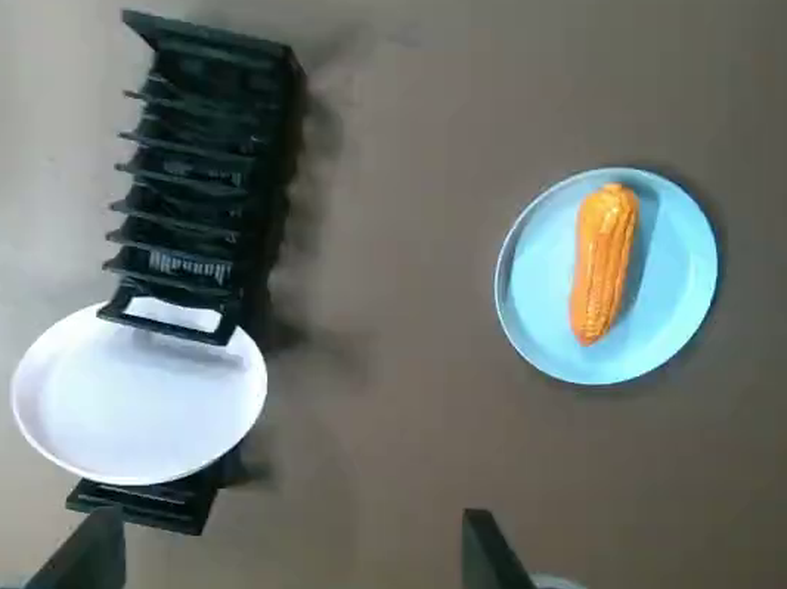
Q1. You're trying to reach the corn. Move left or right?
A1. right

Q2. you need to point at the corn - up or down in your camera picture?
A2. up

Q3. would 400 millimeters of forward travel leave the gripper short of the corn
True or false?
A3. false

